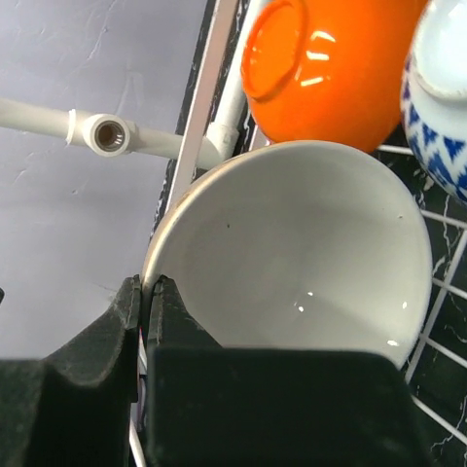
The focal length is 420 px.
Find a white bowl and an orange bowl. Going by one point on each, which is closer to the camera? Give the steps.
White bowl: at (290, 247), depth: about 17.9 cm
Orange bowl: at (327, 46), depth: about 20.5 cm
Comparison: 17.9 < 20.5
Closer to the camera: white bowl
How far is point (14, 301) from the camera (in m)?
0.68
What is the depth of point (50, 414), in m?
0.04
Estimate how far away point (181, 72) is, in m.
0.64
